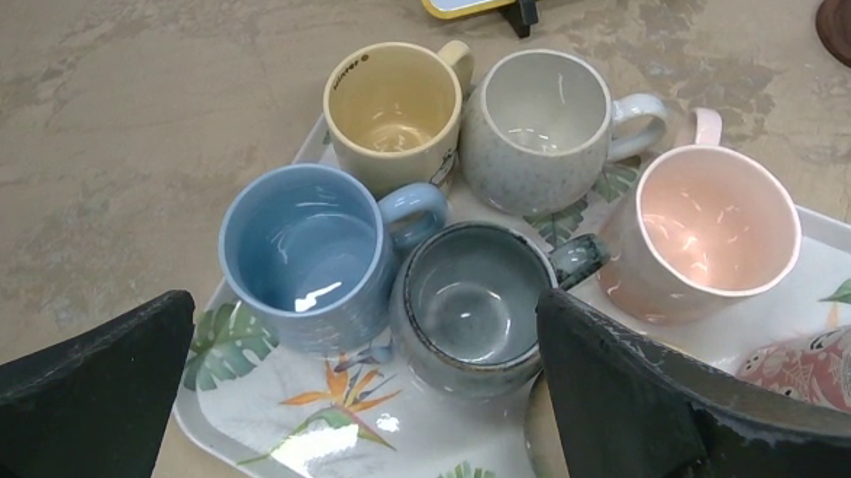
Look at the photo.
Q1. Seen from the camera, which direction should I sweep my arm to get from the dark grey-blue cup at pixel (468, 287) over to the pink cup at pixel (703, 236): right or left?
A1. right

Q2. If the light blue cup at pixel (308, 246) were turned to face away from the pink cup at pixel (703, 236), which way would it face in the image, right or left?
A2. left

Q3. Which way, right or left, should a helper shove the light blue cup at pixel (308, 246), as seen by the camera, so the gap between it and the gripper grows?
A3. left

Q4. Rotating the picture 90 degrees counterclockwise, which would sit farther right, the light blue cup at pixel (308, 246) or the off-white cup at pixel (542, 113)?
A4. the light blue cup

